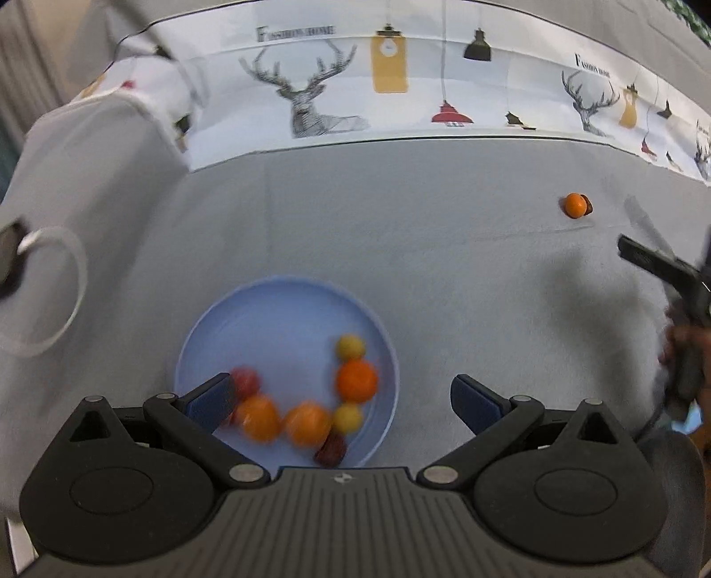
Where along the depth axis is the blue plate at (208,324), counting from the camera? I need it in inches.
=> 11.7
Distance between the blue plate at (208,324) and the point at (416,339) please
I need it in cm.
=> 20.2
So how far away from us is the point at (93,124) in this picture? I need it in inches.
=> 10.3
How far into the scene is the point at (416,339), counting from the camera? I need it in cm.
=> 31.8
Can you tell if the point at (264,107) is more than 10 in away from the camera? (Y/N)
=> Y
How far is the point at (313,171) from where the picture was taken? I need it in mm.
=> 435
